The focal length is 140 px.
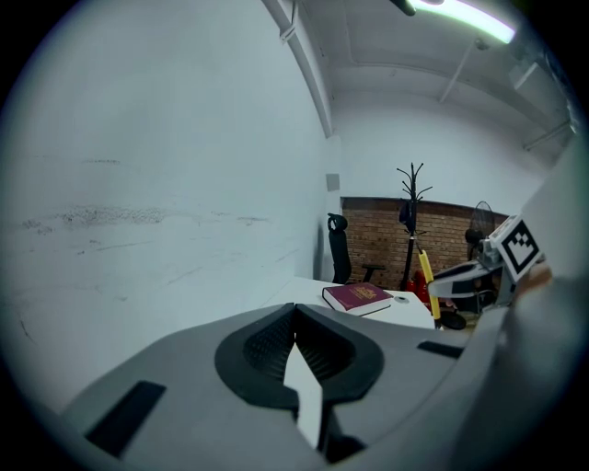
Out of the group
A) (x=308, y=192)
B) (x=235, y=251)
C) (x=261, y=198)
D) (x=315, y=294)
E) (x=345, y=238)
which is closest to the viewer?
(x=235, y=251)

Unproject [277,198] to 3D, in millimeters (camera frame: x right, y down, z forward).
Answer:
(-63, -140, 509)

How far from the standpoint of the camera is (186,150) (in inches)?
7.28

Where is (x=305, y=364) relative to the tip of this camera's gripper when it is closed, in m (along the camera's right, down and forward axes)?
(0.015, 0.221, 0.121)

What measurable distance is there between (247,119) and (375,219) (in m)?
1.868

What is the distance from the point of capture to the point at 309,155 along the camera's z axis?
2.872ft

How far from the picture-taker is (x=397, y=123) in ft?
4.428

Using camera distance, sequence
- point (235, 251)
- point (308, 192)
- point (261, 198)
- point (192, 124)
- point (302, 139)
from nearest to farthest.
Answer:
point (192, 124) → point (235, 251) → point (261, 198) → point (302, 139) → point (308, 192)

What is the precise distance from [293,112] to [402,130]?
1.863m

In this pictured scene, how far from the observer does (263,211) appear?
43.1cm

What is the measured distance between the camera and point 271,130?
420 mm

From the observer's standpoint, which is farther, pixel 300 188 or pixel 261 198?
pixel 300 188

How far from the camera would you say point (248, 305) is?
0.376 meters

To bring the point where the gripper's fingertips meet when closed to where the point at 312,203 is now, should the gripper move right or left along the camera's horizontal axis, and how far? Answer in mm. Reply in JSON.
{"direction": "right", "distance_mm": 128}

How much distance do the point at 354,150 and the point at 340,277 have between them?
1601 millimetres

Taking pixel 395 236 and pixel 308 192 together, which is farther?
pixel 395 236

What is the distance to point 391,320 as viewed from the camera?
14.14 inches

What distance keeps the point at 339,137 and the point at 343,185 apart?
2.066 feet

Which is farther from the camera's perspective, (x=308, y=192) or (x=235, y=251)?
(x=308, y=192)

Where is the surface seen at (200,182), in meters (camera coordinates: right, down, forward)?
(-0.176, -0.100, 0.223)

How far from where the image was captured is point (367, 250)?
176.9 centimetres

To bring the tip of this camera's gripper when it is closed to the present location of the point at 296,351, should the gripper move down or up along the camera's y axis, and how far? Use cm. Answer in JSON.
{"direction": "down", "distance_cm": 21.6}

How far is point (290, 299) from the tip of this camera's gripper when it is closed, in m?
0.438

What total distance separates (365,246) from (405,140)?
158.1 centimetres

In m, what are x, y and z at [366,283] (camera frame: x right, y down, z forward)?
(0.318, 0.213, 0.553)

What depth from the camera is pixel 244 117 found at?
295 mm

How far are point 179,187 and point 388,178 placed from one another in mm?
1992
